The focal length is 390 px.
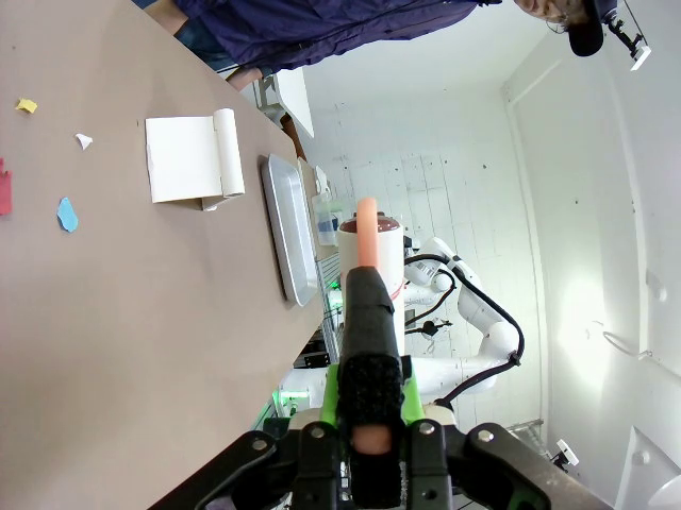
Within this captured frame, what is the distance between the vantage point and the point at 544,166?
3012 mm

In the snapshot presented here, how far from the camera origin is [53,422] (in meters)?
0.206

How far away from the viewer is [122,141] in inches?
13.68

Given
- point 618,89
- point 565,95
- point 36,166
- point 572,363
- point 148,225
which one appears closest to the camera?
point 36,166

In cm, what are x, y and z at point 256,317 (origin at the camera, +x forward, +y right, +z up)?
(66.8, -14.7, -9.9)

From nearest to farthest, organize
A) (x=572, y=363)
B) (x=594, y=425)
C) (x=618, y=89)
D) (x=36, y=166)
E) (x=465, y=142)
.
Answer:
(x=36, y=166)
(x=618, y=89)
(x=594, y=425)
(x=572, y=363)
(x=465, y=142)

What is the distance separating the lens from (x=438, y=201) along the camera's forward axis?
375.3cm

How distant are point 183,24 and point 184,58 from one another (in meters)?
0.176

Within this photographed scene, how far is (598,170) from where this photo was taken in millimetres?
2195

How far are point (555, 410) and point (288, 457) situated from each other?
14.018 ft

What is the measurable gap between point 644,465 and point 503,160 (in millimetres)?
3046

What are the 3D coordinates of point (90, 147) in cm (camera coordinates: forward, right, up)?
(29.5, -23.0, 10.5)

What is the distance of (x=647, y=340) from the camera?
6.081 feet

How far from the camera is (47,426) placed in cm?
19.8

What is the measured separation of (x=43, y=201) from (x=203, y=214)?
295 mm

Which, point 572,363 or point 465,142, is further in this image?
point 465,142

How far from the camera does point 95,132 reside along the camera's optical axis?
0.303m

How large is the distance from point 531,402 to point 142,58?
453.0cm

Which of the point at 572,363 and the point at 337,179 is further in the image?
the point at 337,179

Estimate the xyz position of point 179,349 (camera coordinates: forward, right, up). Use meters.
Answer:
(0.405, -0.182, -0.100)

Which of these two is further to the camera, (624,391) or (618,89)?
(624,391)

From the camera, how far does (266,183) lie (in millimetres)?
813

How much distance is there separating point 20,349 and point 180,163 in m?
0.281
